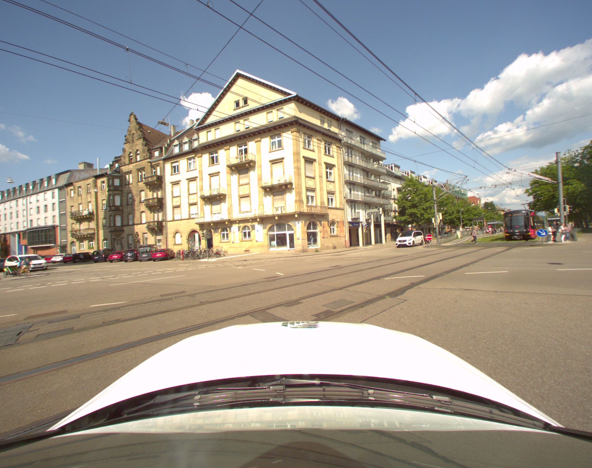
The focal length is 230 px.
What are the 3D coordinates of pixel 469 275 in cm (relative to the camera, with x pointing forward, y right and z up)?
(756, 576, -135)

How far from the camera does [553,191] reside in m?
55.1

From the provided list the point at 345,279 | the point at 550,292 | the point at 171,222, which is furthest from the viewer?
the point at 171,222

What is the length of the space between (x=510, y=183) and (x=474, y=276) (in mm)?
22452

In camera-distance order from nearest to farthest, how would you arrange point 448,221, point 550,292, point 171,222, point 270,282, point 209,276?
point 550,292, point 270,282, point 209,276, point 171,222, point 448,221

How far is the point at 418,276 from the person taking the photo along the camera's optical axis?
778 centimetres

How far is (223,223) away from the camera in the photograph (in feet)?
104

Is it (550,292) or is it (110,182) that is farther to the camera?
(110,182)

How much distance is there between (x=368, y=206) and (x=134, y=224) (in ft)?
132

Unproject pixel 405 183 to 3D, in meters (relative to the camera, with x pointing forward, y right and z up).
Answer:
(48.25, 23.08, 10.51)

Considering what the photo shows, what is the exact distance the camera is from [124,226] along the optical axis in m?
40.6

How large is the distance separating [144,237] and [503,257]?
45290mm

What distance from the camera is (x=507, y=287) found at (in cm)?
585

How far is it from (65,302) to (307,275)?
25.5 ft

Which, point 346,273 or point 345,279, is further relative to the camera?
point 346,273

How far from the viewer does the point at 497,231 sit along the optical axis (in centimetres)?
4810

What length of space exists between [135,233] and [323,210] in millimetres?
32968

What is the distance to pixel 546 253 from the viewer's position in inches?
489

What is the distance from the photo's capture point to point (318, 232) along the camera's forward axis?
96.1ft

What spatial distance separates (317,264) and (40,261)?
28952 mm

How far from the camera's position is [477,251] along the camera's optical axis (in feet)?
52.9

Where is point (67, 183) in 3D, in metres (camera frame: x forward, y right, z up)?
(49.15, -48.68, 10.53)

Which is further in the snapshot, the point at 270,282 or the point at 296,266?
the point at 296,266
